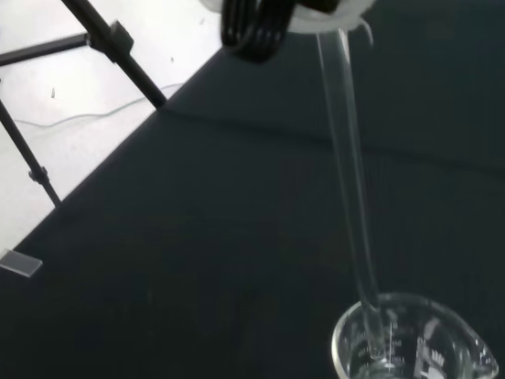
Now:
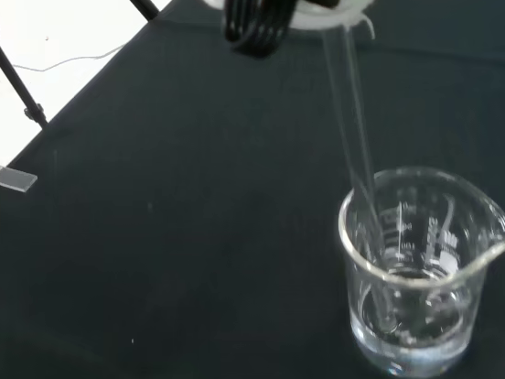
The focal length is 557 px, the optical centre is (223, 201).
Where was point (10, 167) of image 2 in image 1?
[16, 250]
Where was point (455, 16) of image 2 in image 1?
[443, 118]
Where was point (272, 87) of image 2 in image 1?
[270, 180]
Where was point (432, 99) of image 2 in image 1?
[421, 201]
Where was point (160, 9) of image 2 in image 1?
[166, 98]
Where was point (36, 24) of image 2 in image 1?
[42, 81]
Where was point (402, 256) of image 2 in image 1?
[393, 367]
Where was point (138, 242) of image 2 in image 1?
[137, 335]
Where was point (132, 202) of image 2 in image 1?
[133, 293]
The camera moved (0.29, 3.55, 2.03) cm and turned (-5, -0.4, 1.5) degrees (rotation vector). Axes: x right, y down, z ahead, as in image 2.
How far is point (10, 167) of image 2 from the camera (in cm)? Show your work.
Same point in image 1: (16, 250)
Lens distortion: small
With the camera's turn undone = (16, 250) rotated by (5, 0.4, -1.5) degrees = (22, 207)
Parallax in y = 207 - 167 = 40 px
Pixels from centre = 207 - 201 = 6 px
Depth = (focal length · move down - pixels from centre · move ahead) / parallax = (557 · 3.55 - 6 · 2.03) / 40 = (1977.35 - 12.18) / 40 = 1965.17 / 40 = 49.1 cm
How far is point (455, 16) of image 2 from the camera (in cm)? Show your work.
Same point in image 1: (443, 118)
Lens distortion: small
With the camera's turn undone = (443, 118) rotated by (5, 0.4, -1.5) degrees = (448, 61)
Parallax in y = 61 - 16 = 45 px
Pixels from centre = 61 - 201 = -140 px
Depth = (focal length · move down - pixels from centre · move ahead) / parallax = (557 · 3.55 - (-140) · 2.03) / 45 = (1977.35 - (-284.2)) / 45 = 2261.55 / 45 = 50.3 cm
